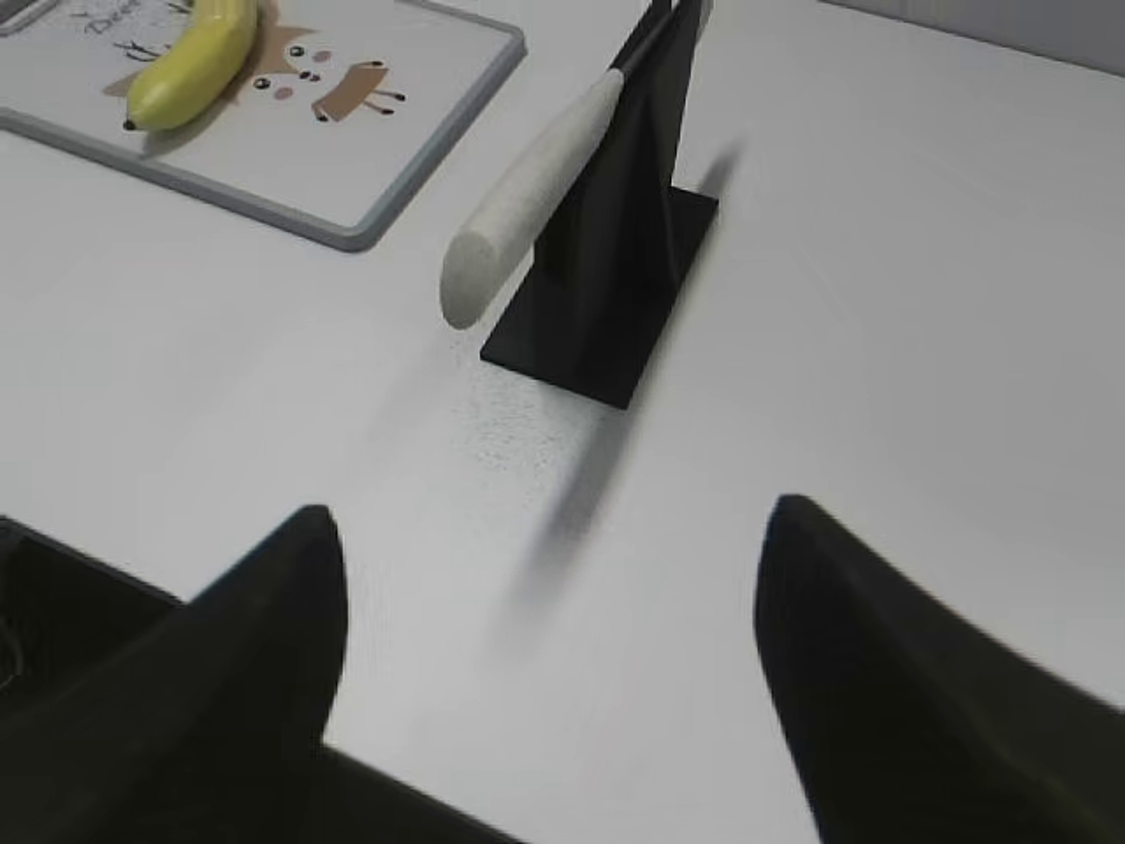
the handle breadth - 0.8 inches
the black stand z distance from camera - 16.2 inches
